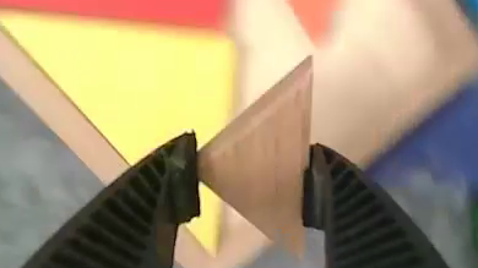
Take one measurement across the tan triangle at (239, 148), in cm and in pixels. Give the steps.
True span: about 2.4 cm
Opposite edges: (203, 146), (308, 154)
Span in pixels = sqrt((308 - 203)^2 + (154 - 146)^2) = 105 px
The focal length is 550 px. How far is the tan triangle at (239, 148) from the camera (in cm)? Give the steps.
Distance = focal length * true span / span in pixels = 550 * 2.4 / 105 = 12.6 cm
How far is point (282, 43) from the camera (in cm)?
17.9
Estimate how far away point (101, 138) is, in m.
0.169
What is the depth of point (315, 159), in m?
0.123
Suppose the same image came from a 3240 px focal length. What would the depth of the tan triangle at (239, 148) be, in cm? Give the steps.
Distance = focal length * true span / span in pixels = 3240 * 2.4 / 105 = 74.1 cm
